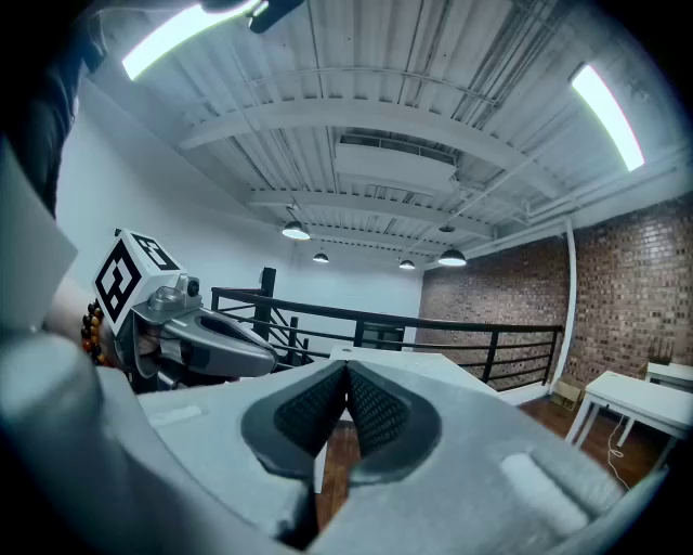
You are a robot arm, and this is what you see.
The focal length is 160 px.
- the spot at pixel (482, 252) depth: 3.403 m
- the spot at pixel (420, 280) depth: 5.896 m
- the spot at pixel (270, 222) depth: 4.208 m
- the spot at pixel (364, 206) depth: 3.006 m
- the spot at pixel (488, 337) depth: 2.847 m
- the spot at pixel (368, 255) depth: 5.930 m
